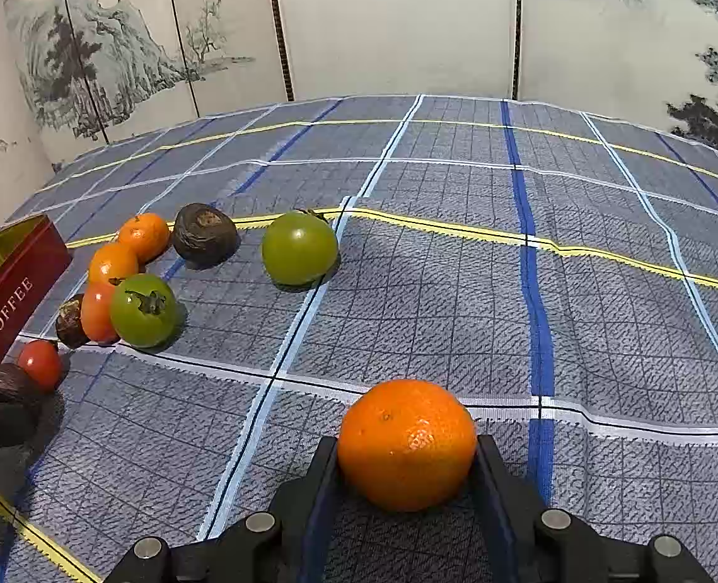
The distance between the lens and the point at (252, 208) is 263 mm.
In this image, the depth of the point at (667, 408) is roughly 110 mm.
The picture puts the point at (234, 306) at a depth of 188 mm.
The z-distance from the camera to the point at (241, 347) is 168 mm.
